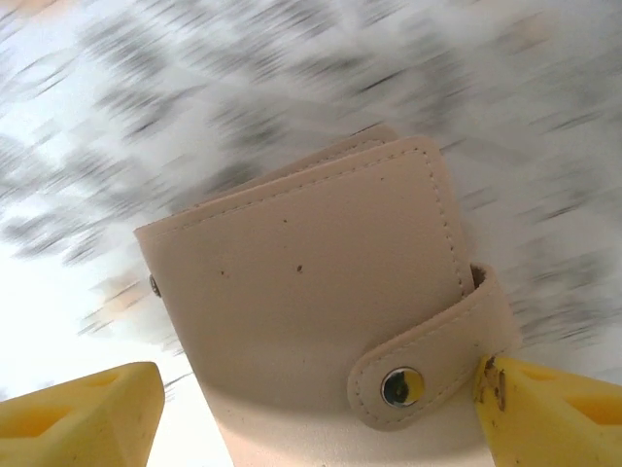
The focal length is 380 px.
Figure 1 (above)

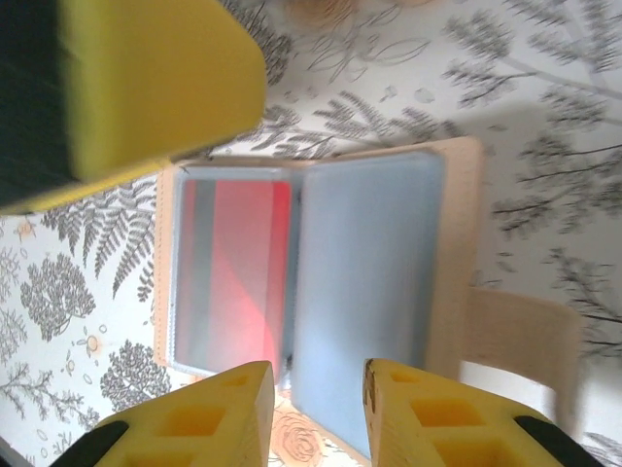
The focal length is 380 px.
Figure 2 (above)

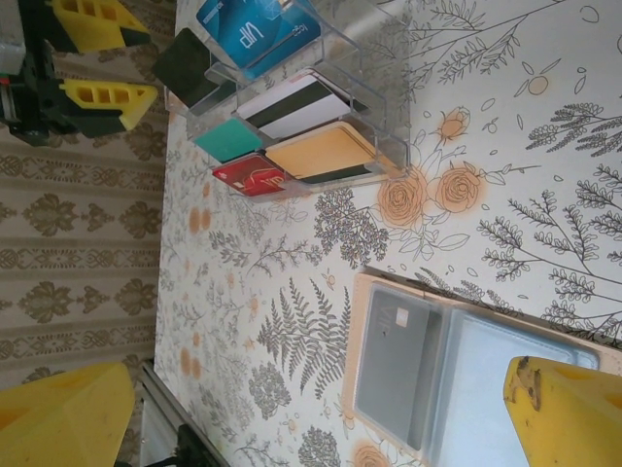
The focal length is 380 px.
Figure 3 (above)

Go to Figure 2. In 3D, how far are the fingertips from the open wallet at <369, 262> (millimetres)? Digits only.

43

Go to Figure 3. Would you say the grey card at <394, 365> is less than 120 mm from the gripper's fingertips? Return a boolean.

False

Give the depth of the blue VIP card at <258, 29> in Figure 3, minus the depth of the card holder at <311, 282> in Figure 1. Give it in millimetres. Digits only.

146

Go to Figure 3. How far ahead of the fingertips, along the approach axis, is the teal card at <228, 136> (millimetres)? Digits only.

254

